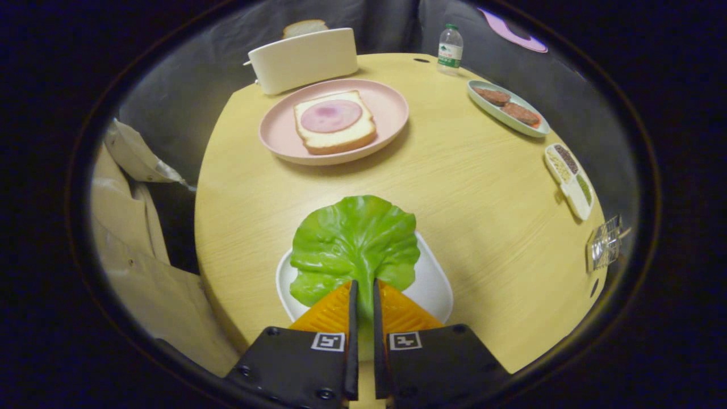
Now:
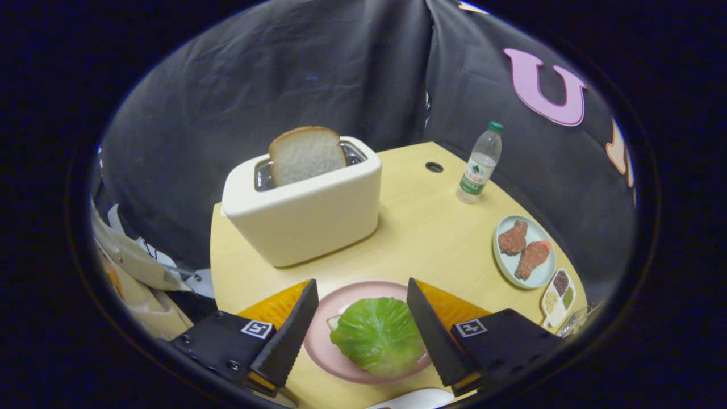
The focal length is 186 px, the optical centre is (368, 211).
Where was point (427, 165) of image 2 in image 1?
[415, 59]
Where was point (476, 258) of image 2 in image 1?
[450, 97]
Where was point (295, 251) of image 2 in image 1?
[286, 81]
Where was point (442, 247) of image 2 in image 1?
[414, 88]
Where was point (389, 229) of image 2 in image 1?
[368, 79]
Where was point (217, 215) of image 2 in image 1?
[234, 98]
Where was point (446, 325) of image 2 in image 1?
on the gripper
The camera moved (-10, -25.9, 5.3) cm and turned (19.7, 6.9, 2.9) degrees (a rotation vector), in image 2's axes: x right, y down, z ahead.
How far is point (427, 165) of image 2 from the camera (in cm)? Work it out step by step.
In image 1: (415, 59)
Lens distortion: too large to triangulate
Estimated depth ≈ 52.2 cm
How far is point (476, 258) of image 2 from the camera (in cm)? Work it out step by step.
In image 1: (450, 97)
Lens distortion: too large to triangulate
Estimated depth ≈ 31.0 cm
